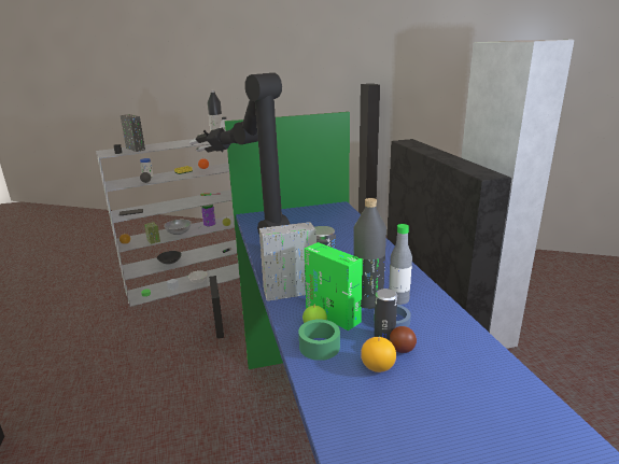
How do the box at (284, 258) and the ball at (403, 339) compare, which is closer to the camera?
=> The ball
How much distance separates the camera from the bottle at (370, 251)?
=> 121.0 cm
What's the z-distance of point (296, 307) from the camera?
=> 129.4 cm
